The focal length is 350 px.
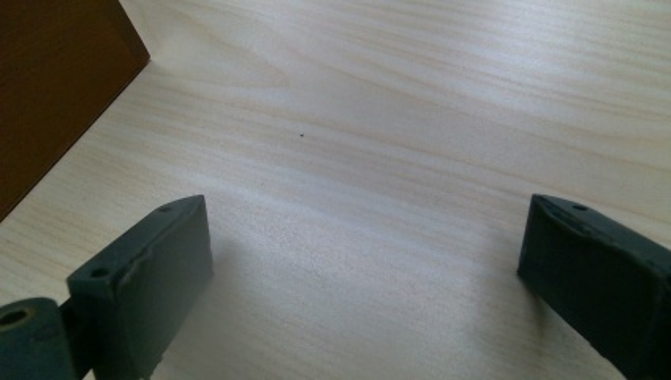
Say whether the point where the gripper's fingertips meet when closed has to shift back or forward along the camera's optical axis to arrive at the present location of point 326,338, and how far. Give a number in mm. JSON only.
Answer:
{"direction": "back", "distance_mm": 20}

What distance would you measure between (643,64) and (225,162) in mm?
168

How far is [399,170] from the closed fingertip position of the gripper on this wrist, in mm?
19

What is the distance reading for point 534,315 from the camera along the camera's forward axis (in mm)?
94

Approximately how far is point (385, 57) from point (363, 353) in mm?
109

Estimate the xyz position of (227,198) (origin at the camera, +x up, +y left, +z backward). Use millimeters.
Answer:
(-3, 35, -111)

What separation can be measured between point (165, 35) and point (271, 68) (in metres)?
0.051

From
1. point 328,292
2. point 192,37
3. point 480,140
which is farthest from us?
point 192,37

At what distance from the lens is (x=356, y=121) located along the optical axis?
12.5 cm

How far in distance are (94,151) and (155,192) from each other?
3.0 centimetres

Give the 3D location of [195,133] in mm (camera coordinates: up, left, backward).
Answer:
(20, 50, -122)

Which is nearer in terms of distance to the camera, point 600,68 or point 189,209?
point 189,209

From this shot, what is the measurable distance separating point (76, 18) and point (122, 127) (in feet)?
0.116

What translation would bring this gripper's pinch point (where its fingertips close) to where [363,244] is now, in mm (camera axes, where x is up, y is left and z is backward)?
(-10, 0, 9)

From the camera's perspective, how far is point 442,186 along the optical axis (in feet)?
0.370

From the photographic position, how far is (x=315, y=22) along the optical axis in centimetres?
14.9

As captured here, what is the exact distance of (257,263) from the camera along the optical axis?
10.1 cm

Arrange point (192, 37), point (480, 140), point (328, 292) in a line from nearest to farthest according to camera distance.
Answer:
point (328, 292) < point (480, 140) < point (192, 37)

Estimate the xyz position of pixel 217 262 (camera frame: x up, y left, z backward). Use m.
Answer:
(-0.021, 0.035, -0.101)

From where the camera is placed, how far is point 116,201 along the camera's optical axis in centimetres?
11.0

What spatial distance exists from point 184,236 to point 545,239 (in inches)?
3.16

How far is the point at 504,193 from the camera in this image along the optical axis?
0.366ft

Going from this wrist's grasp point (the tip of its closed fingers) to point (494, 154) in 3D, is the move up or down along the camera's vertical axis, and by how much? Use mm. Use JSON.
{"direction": "up", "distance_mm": 19}

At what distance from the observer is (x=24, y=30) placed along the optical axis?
0.094 meters

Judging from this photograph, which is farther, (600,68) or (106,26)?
(600,68)

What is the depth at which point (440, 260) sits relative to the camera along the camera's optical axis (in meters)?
0.102

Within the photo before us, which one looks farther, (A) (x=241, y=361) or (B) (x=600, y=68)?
(B) (x=600, y=68)
